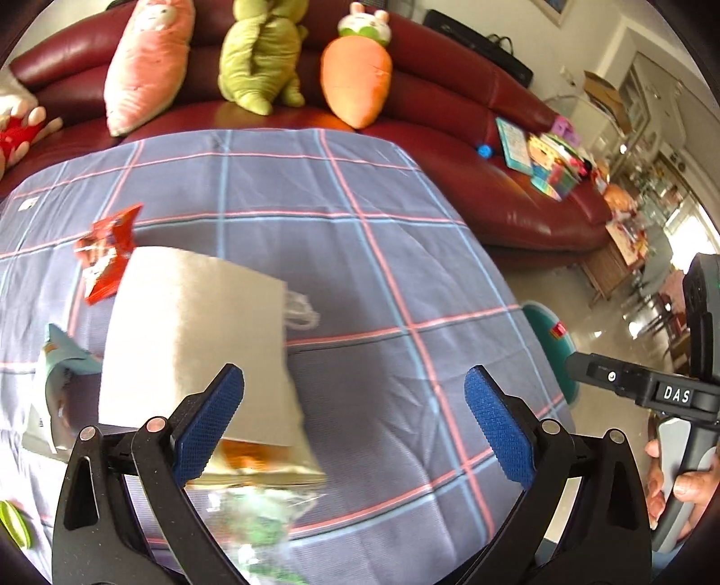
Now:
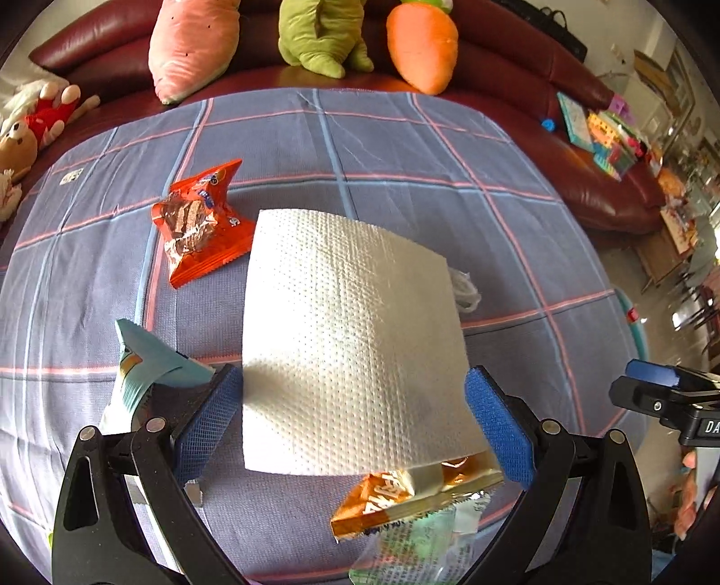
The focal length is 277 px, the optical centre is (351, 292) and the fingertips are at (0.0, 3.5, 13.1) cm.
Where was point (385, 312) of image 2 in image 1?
[194, 323]
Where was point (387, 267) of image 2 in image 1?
[211, 290]
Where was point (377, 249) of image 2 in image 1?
[207, 276]
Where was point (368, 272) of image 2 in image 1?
[192, 293]
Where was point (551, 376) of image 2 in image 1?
[410, 392]
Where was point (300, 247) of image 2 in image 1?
[151, 276]
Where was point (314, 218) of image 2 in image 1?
[167, 253]
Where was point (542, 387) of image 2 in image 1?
[396, 402]
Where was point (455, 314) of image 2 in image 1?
[279, 329]
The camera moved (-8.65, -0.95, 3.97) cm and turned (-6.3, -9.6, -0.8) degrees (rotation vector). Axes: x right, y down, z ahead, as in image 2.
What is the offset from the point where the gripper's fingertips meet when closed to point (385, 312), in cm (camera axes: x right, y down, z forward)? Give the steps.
In image 1: (194, 323)
Lens distortion: too large to triangulate
Depth: about 12.8 cm
Right of the camera = (x - centre x) * depth / focal length = (385 - 351) * 12.8 / 277 = 1.6 cm
Down from the camera = (y - centre y) * depth / focal length = (312 - 292) * 12.8 / 277 = 0.9 cm
Offset = (right, down, depth) - fingertips = (1.6, 0.9, 12.8) - (0.0, 3.5, 13.1) = (1.6, -2.6, -0.3) cm
Is that point where the fingertips would close? no
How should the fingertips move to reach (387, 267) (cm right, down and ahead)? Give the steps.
In image 1: (211, 290)
Lens distortion: too large to triangulate
Depth: about 14.7 cm
Right of the camera = (x - centre x) * depth / focal length = (387 - 351) * 14.7 / 277 = 1.9 cm
Down from the camera = (y - centre y) * depth / focal length = (267 - 292) * 14.7 / 277 = -1.3 cm
Offset = (right, down, depth) - fingertips = (1.9, -1.3, 14.7) - (0.0, 3.5, 13.1) = (1.9, -4.8, 1.6) cm
Is that point where the fingertips would close? no
